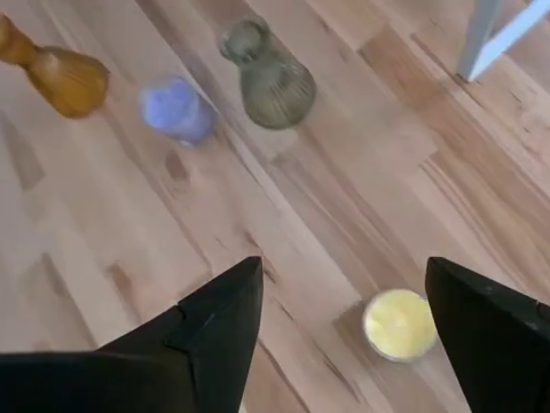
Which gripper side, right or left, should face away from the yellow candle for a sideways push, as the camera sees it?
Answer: left
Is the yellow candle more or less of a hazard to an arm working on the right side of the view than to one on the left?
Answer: more
